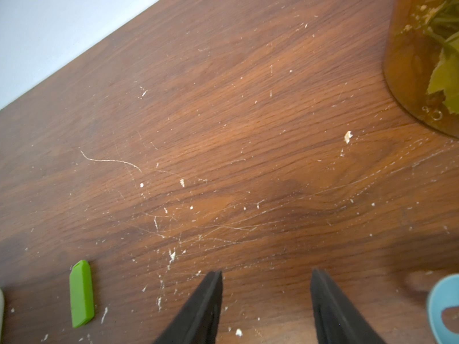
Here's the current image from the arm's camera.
nearer of the amber vase and the green drive: amber vase
object width the green drive (cm): 2.5
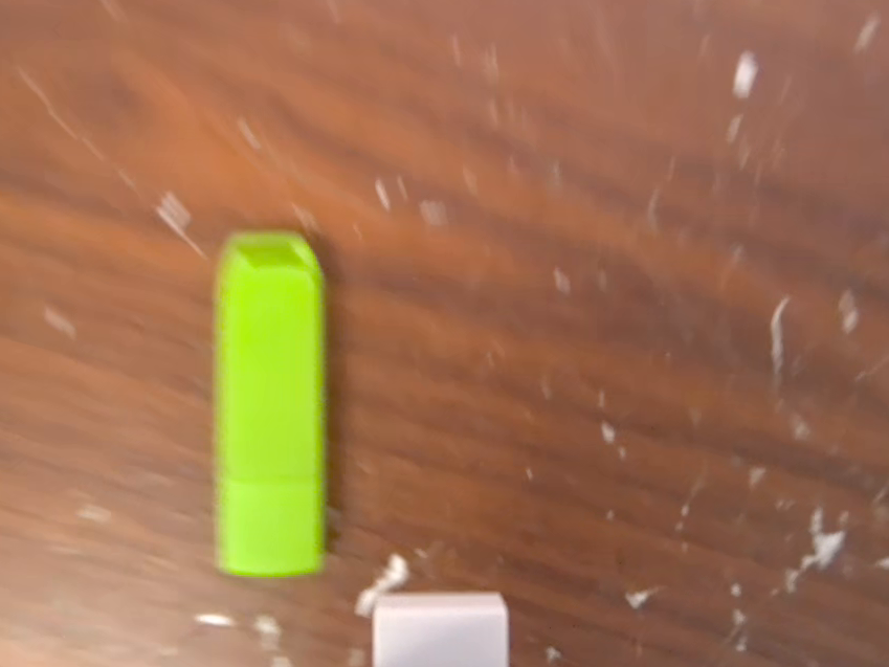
nearer of the green flash drive and the wooden table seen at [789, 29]: green flash drive
object width the green flash drive (cm): 2.2
